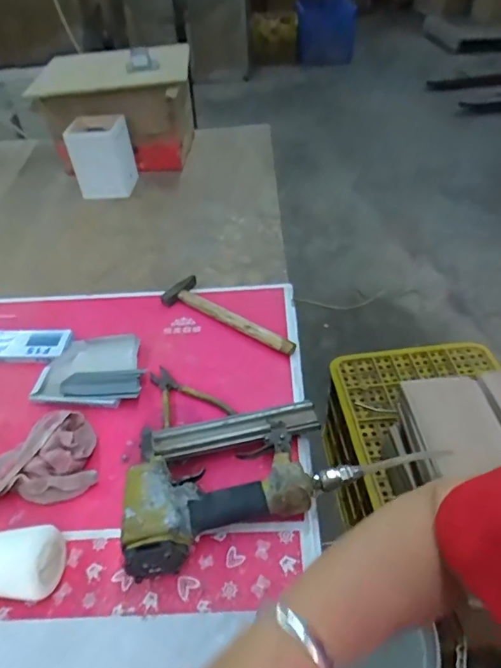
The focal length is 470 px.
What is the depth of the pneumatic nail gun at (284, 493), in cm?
51.2
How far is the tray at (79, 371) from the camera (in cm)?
67.0
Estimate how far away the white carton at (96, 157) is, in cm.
105.6
